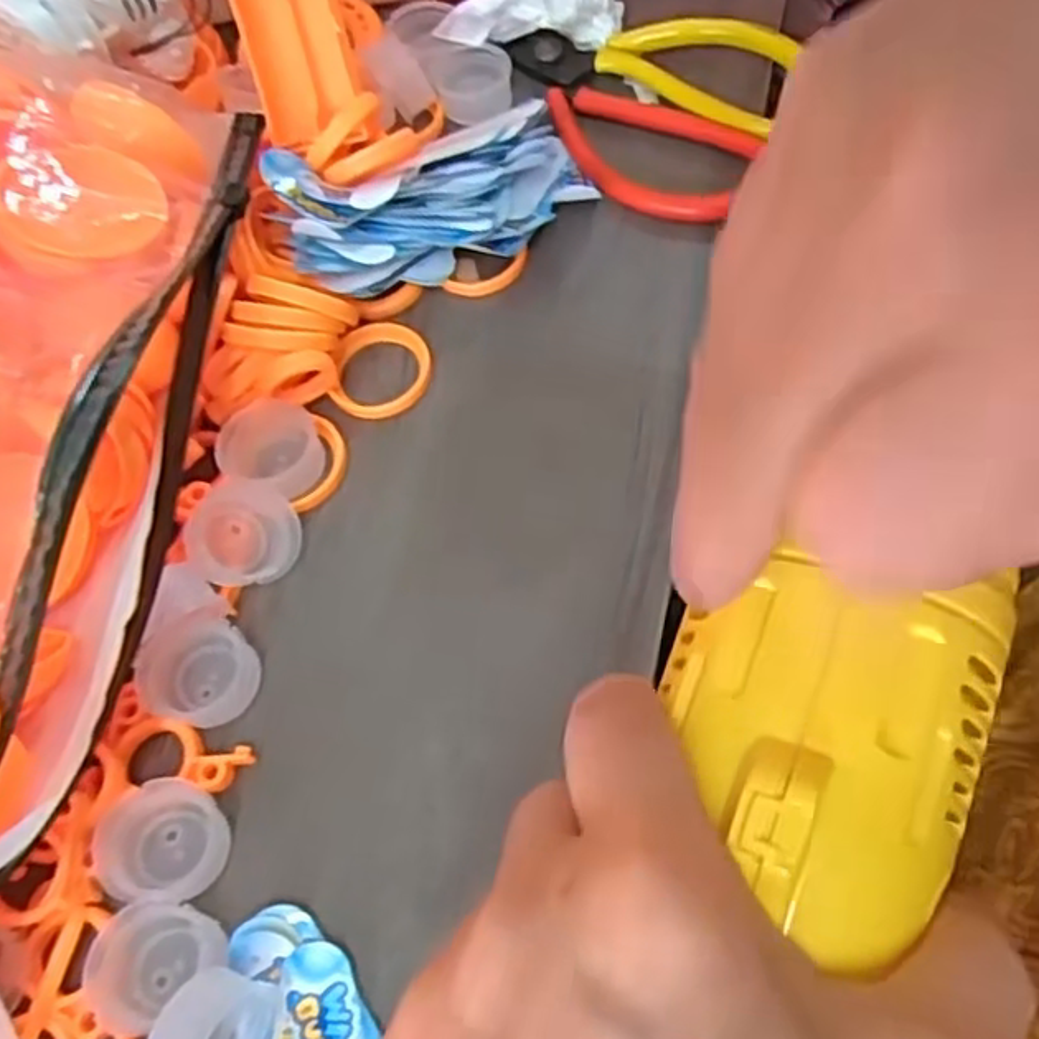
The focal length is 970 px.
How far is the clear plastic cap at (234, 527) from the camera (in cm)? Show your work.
Edge pixels: (182, 533), (302, 533)
True size: about 3.5 cm
Apparent size = 302 - 182 = 120 px
Distance from the camera = focal length * true size / apparent size = 970 * 3.5 / 120 = 28.3 cm
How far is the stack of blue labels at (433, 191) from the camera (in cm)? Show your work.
Edge pixels: (288, 247), (598, 189)
True size: about 10.7 cm
Apparent size = sqrt((598 - 288)^2 + (247 - 189)^2) = 315 px
Distance from the camera = focal length * true size / apparent size = 970 * 10.7 / 315 = 32.9 cm
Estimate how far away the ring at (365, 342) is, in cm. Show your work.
Edge pixels: (336, 369), (432, 369)
True size: about 3.2 cm
Apparent size = 432 - 336 = 96 px
Distance from the camera = focal length * true size / apparent size = 970 * 3.2 / 96 = 32.3 cm
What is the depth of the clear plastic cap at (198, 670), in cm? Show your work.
Edge pixels: (135, 670), (262, 670)
True size: about 3.6 cm
Apparent size = 262 - 135 = 127 px
Distance from the camera = focal length * true size / apparent size = 970 * 3.6 / 127 = 27.5 cm
